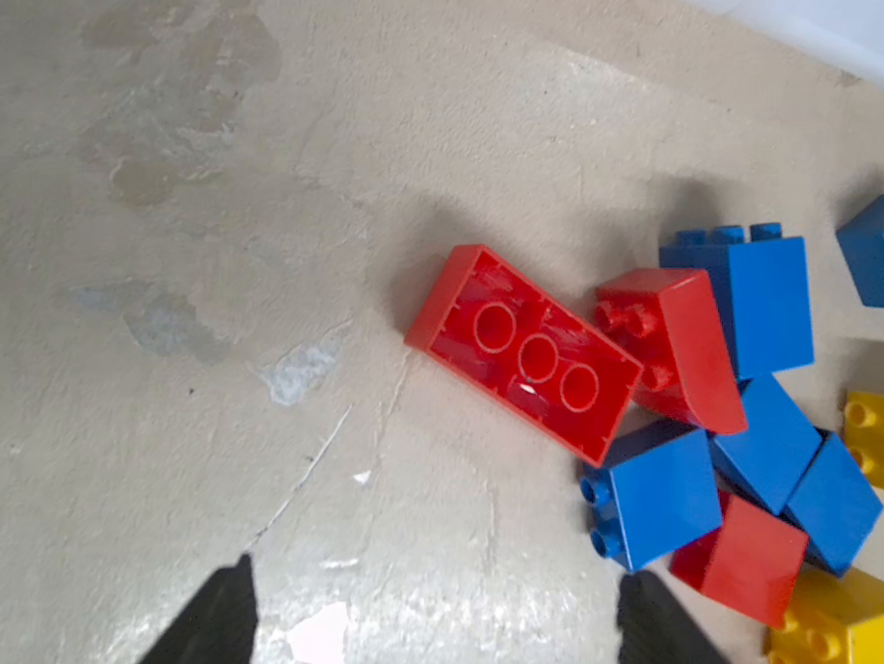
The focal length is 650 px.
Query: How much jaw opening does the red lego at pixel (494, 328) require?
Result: 3.1 cm
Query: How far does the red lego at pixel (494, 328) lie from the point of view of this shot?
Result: 18.3 cm
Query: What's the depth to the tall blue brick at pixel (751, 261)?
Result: 20.0 cm
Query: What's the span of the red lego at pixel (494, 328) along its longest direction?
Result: 6.7 cm
